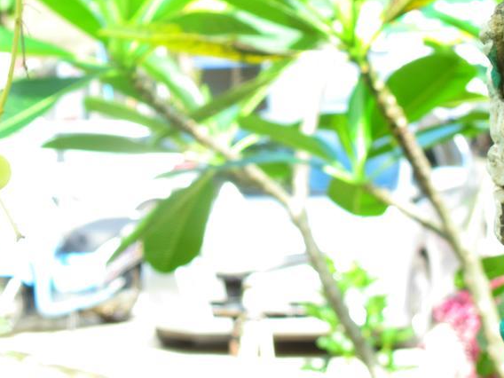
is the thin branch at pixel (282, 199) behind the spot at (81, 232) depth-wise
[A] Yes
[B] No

B

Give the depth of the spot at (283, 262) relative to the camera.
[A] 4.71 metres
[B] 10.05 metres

A

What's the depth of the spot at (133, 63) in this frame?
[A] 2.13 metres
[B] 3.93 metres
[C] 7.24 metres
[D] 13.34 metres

A

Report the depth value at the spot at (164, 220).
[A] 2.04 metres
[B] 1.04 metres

A

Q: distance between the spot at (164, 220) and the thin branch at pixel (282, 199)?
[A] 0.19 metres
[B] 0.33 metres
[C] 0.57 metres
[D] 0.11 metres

A

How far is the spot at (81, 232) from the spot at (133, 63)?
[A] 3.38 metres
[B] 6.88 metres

A

